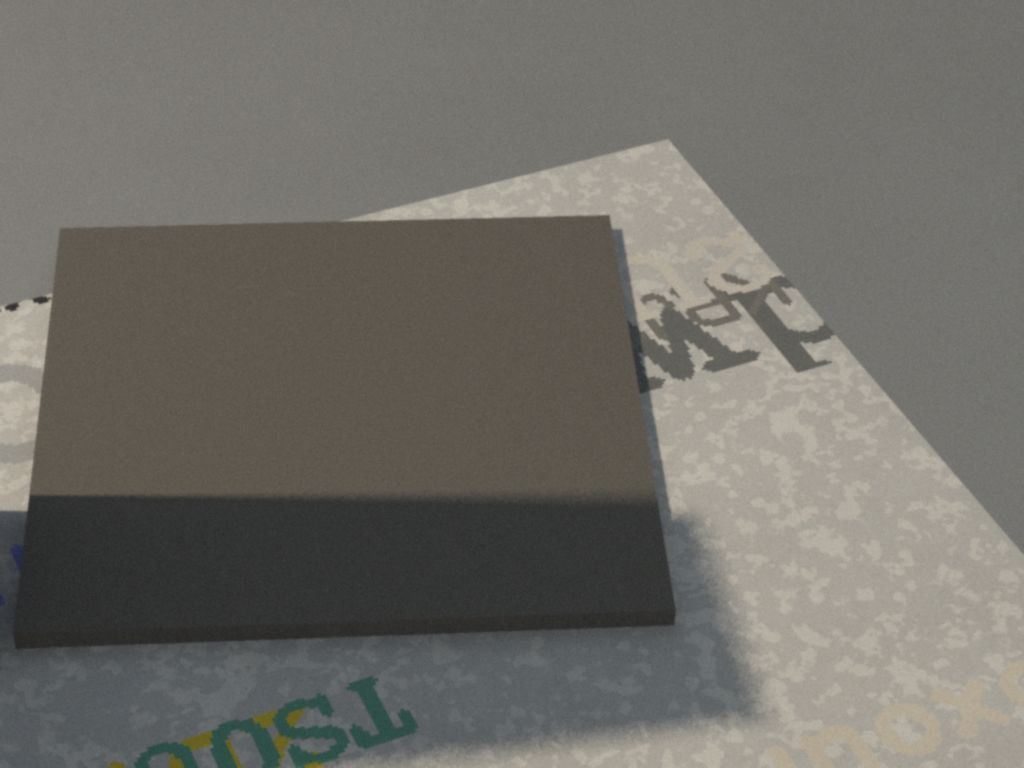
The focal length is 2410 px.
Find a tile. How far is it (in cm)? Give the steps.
Position in the image: (339, 436)
Endpoints: (36, 438), (643, 417)
Size in the image = √((643 − 36)² + (438 − 417)²) = 607 px
Real size ≈ 10.7 cm
Distance = focal length × real size / size in the image = 2410 × 10.7 / 607 = 42.5 cm
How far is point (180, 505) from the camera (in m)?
0.412
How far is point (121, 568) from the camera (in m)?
0.401
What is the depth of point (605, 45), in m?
0.534
